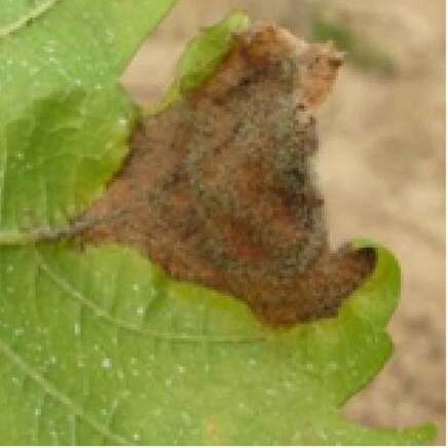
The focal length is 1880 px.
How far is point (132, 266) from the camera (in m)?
0.186
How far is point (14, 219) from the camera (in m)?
0.188
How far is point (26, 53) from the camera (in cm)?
18.9
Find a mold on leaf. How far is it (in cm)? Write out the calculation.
Location: (239, 184)
Endpoints: (237, 295), (241, 34)
Apparent span = √((241 - 237)² + (295 - 34)²) = 261 px
Actual span ≈ 2.6 cm
Depth = focal length · actual span / apparent span = 1880 · 2.6 / 261 = 18.7 cm
